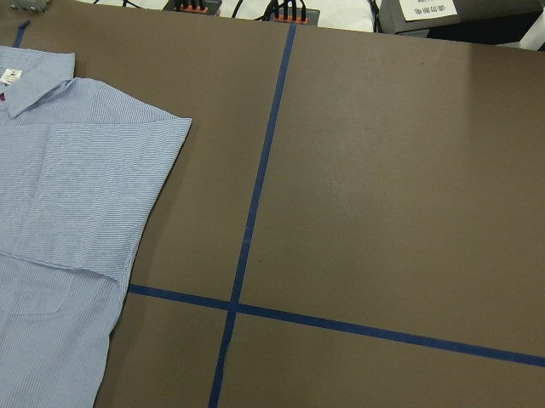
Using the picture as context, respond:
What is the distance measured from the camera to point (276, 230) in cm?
47.6

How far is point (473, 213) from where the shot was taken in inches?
18.51

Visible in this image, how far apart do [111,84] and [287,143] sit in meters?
0.263

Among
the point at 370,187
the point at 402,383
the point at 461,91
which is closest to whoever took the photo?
the point at 402,383

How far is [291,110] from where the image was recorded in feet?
1.716

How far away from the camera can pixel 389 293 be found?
448 mm

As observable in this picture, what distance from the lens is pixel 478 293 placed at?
1.453ft

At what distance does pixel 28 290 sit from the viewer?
18.33 inches

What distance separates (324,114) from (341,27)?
25.5cm

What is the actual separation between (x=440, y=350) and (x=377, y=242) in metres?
0.133

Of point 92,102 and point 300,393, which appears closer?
point 300,393

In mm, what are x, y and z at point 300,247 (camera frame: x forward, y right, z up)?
(468, 32, -54)

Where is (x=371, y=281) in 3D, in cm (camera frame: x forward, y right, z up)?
(45.3, 11.3, -9.1)

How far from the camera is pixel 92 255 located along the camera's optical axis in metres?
0.470

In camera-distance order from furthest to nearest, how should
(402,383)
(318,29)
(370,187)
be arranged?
(318,29) → (370,187) → (402,383)

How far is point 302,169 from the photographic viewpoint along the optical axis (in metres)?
0.498

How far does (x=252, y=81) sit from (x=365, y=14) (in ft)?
0.962

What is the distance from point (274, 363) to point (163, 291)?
0.498ft

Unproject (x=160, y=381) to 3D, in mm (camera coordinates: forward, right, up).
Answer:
(431, -124, -196)

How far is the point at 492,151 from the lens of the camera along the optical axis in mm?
492

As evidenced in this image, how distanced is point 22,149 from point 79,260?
184mm

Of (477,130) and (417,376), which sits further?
(477,130)

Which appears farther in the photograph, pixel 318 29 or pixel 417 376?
pixel 318 29
